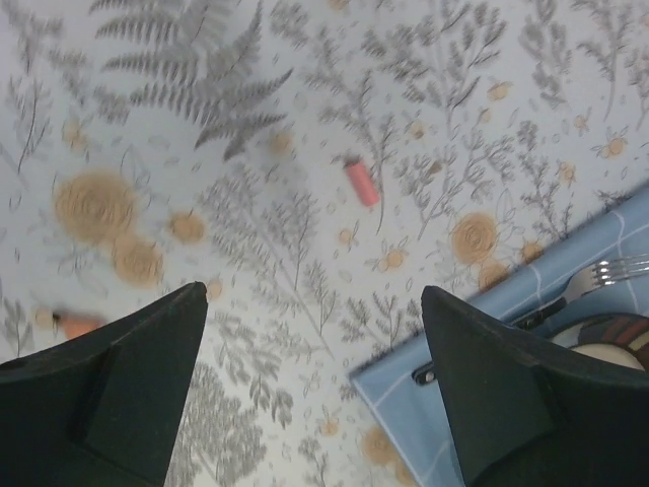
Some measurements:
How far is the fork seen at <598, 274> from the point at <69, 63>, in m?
~0.408 meters
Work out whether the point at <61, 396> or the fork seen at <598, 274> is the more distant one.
Farther: the fork seen at <598, 274>
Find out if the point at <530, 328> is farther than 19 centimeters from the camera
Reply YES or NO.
YES.
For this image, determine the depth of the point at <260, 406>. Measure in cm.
The camera is 29.5 centimeters from the point at <260, 406>.
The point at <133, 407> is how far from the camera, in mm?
Roughly 93 millimeters from the viewpoint.
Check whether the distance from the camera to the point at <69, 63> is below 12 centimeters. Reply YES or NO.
NO.
